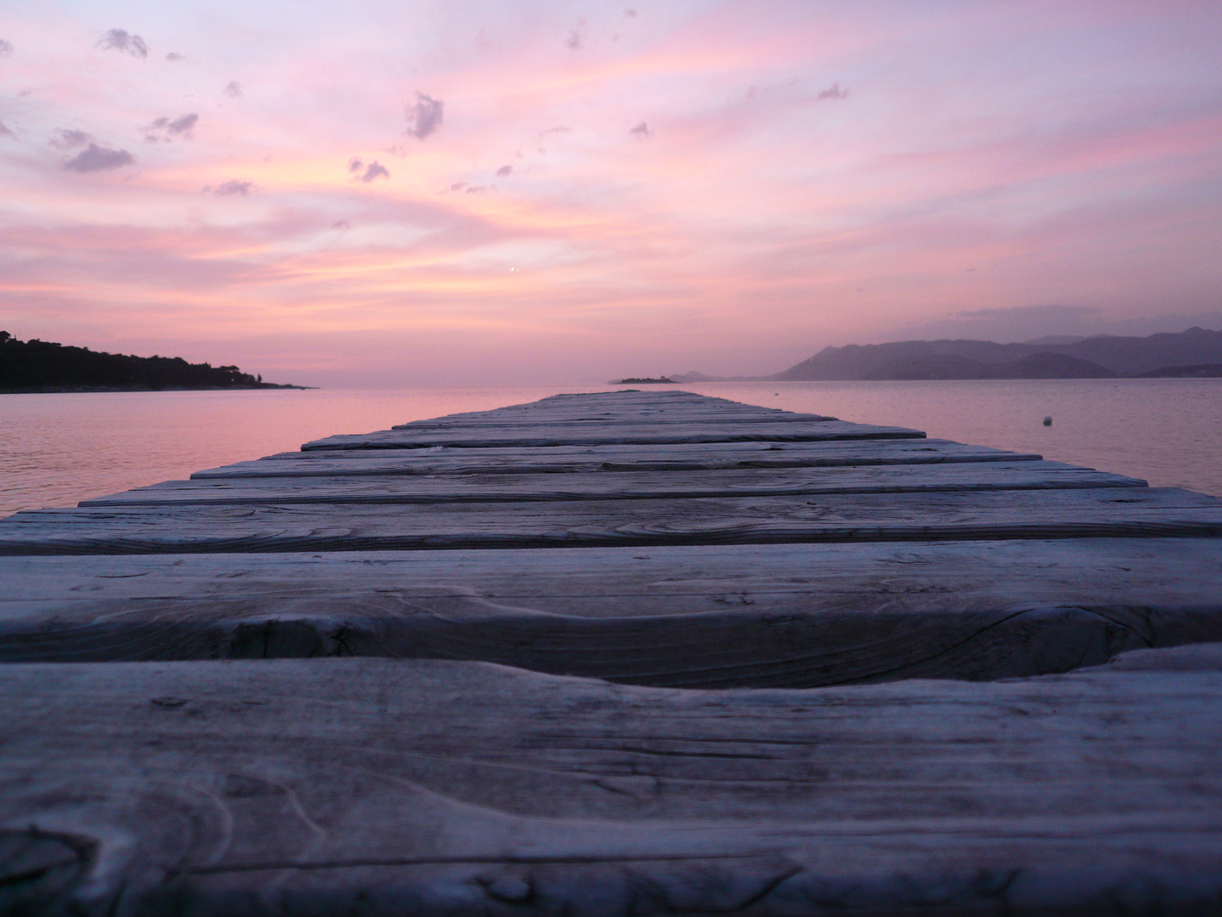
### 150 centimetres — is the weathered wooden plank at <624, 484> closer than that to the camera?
Yes.

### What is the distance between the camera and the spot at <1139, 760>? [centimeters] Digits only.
27.8

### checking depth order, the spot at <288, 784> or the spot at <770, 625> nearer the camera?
spot at <288, 784>

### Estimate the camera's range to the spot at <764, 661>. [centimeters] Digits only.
35.9

